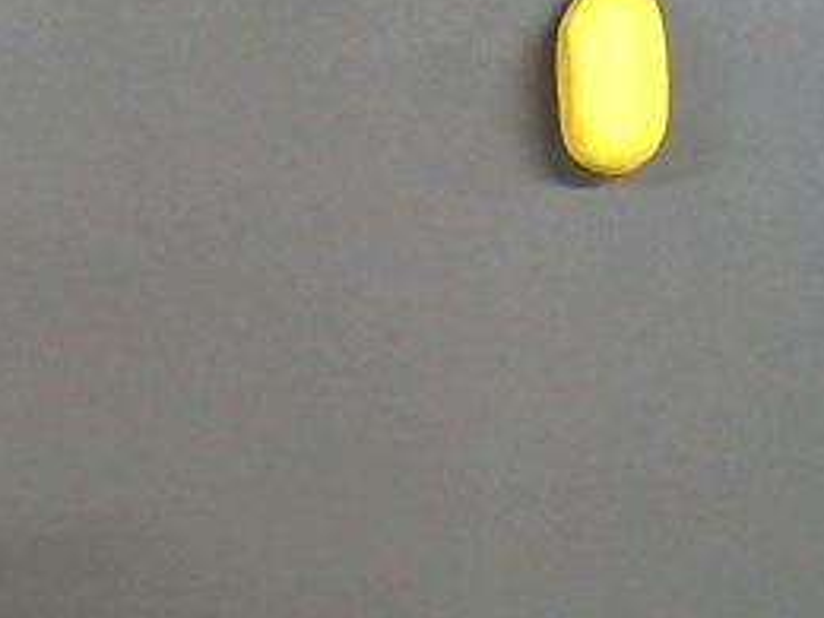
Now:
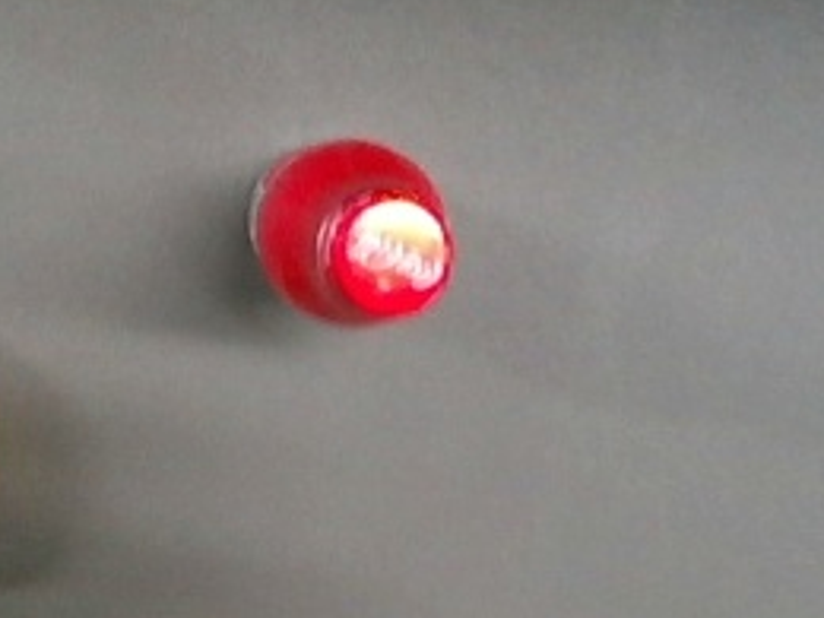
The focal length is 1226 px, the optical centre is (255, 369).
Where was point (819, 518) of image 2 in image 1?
out of view
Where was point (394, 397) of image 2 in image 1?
out of view
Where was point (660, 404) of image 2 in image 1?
out of view
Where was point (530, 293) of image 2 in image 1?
out of view
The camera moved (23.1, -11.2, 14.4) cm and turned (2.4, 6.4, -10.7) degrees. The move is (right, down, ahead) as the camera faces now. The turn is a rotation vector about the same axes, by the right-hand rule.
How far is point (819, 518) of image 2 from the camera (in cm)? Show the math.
Match in image 1: out of view, so can't triangulate
Depth ≈ 46.0 cm
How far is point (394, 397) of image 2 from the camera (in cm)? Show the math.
Match in image 1: out of view, so can't triangulate
Depth ≈ 44.4 cm
